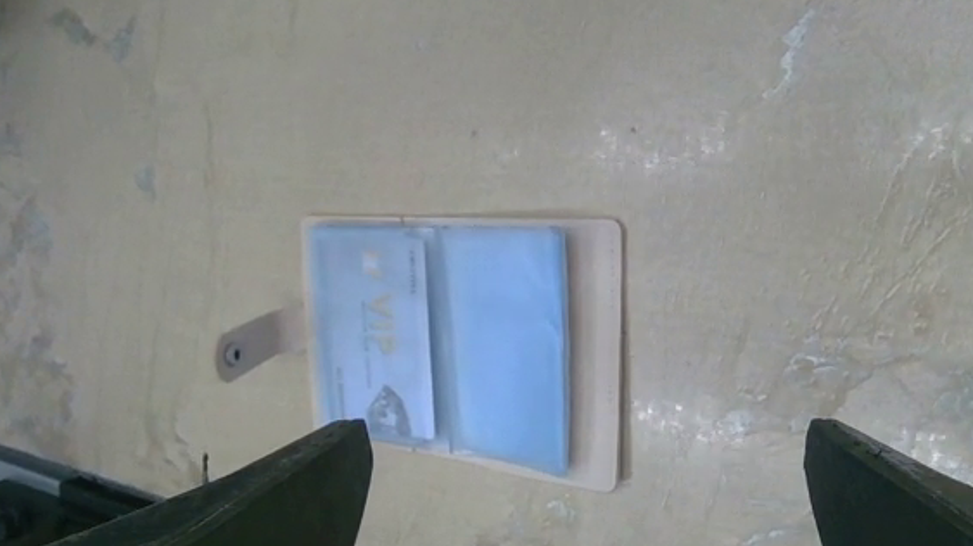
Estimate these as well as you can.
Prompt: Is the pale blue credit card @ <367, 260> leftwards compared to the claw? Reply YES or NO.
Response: YES

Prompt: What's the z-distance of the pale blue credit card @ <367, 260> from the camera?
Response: Approx. 324 mm

